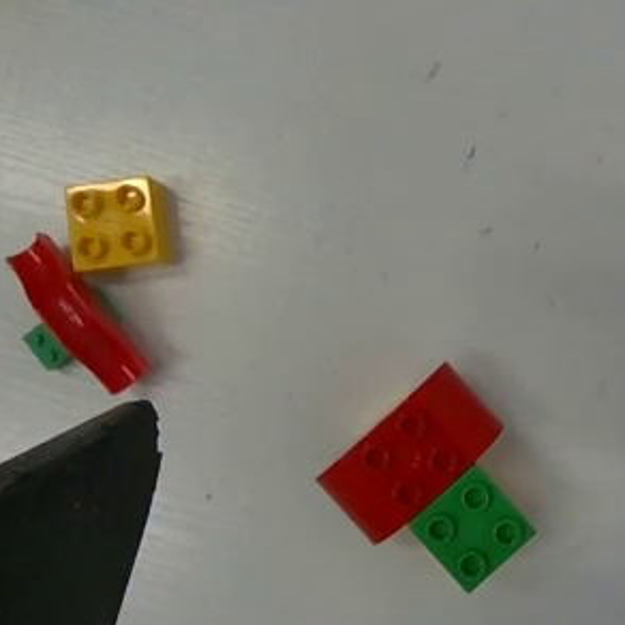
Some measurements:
**What's the end-to-end length of the red curved lego seen at (x=82, y=324) (centimeters)? No need to be exact. Answer in JSON.**
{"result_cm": 6}

**How far from the camera would you say the green brick seen at (x=474, y=527) is (centimeters)? No need to be exact. Answer in JSON.**
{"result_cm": 28}

**Width of the yellow lego seen at (x=116, y=217) please. [centimeters] No need to be exact. Answer in JSON.**
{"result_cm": 3}

**I'm about to grab the green brick seen at (x=474, y=527). How wide is it (centimeters)? No need to be exact. Answer in JSON.**
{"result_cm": 3}

**I'm curious how wide the red curved lego seen at (x=82, y=324) is. [centimeters] No need to be exact. Answer in JSON.**
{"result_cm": 2}

**In three-dimensional space, how far apart are the green brick seen at (x=474, y=527) and the red curved lego seen at (x=82, y=324) (centimeters)? No need to be exact. Answer in JSON.**
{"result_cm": 15}

